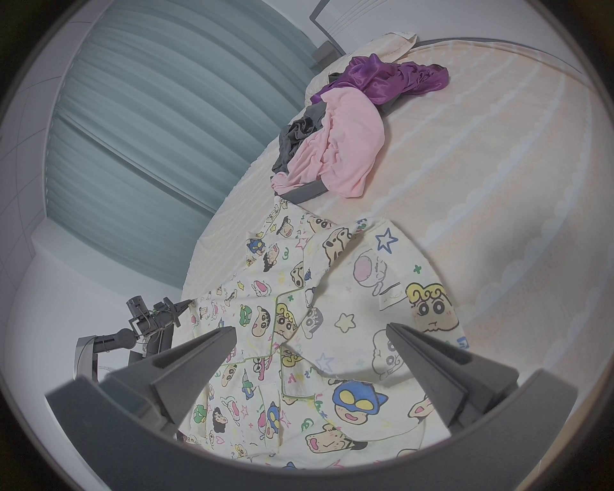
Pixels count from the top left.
Along the camera's viewing axis, point (290, 237) is 30 centimeters out.
A straight line from point (308, 193) to point (282, 356) would be 28 centimeters long.
Between point (282, 356) and point (228, 145), the lens is nearest to point (282, 356).
The depth of point (192, 355) is 5 centimeters.
The nearer to the camera, of point (308, 193) and point (293, 297), is point (293, 297).
